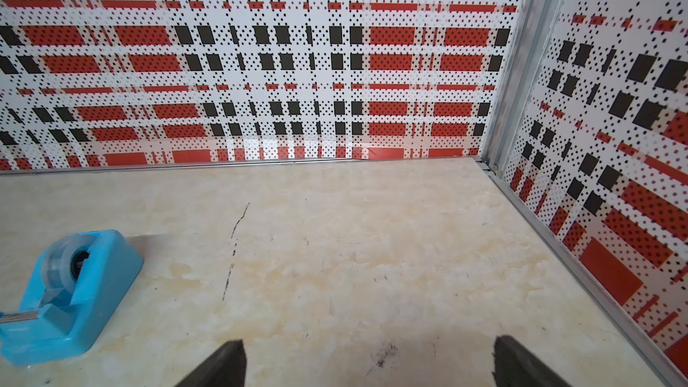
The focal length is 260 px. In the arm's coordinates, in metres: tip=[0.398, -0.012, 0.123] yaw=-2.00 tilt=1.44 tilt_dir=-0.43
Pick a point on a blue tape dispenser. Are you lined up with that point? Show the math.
Blue tape dispenser: at (87, 268)
Spot straight below the gripper: below the picture
Error right in the picture ≈ -0.241 m
Error up in the picture ≈ 0.110 m
Picture right, in the arm's axes = (cos(yaw), sin(yaw)) = (cos(-2.00), sin(-2.00)) = (-0.416, -0.909)
Picture up, in the arm's axes = (-sin(yaw), cos(yaw)) = (0.909, -0.416)
Move = error right · picture right + error up · picture up = -0.241 · (-0.416, -0.909) + 0.110 · (0.909, -0.416) = (0.200, 0.173) m
Goal = tip + move = (0.398, -0.012) + (0.200, 0.173) = (0.598, 0.161) m
Distance to move = √(0.200² + 0.173²) = 0.264 m
Lined up (within 0.02 m)? 0.264 ≥ 0.02, so no
